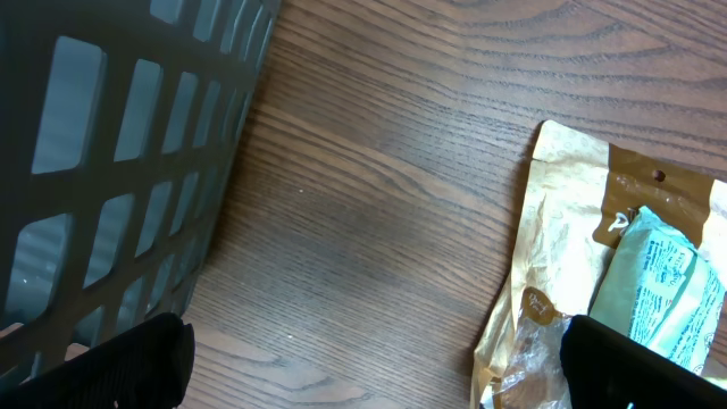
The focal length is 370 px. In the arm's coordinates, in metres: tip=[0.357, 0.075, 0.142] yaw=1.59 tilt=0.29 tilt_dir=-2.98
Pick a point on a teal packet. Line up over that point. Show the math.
Teal packet: pixel (660, 297)
Going straight down, the gripper lands at: (373, 220)
Offset right in the picture ≈ 0.151 m
Offset up in the picture ≈ -0.029 m
Picture right, in the arm's axes = (cos(yaw), sin(yaw)) = (cos(1.59), sin(1.59)) = (-0.019, 1.000)
Picture up, in the arm's axes = (-sin(yaw), cos(yaw)) = (-1.000, -0.019)
Move = offset right * picture right + offset up * picture up = 0.151 * (-0.019, 1.000) + (-0.029) * (-1.000, -0.019) = (0.026, 0.152) m
Goal = tip + move = (0.357, 0.075) + (0.026, 0.152) = (0.383, 0.227) m
Length of the move = sqrt(0.026^2 + 0.152^2) = 0.154 m
Lined up to begin with (within 0.02 m)? 0.154 >= 0.02, so no
